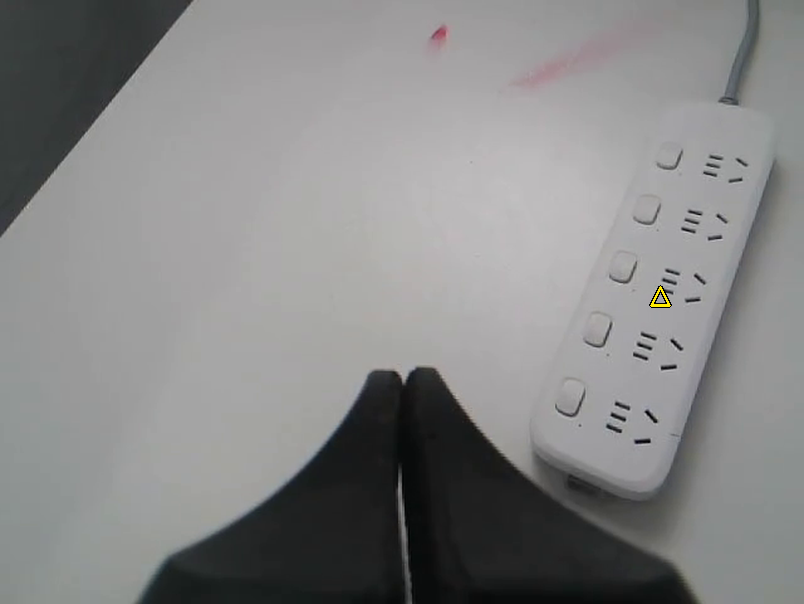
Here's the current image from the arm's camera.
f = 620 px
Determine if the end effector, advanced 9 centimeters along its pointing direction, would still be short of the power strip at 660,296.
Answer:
Yes
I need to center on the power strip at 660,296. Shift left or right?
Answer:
Right
